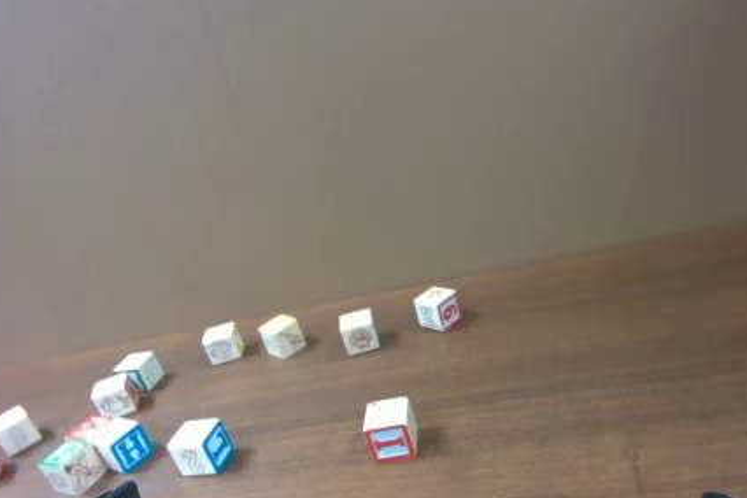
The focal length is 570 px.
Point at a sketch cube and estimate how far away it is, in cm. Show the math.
Location: (74, 469)
Edges: (51, 486), (95, 448)
Size in pixels = √((95 - 51)² + (486 - 448)²) = 58 px
True size ≈ 4.3 cm
Depth = focal length × true size / size in pixels = 570 × 4.3 / 58 = 42.3 cm
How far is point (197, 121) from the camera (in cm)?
57.1
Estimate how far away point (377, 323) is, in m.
0.573
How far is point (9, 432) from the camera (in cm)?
51.2
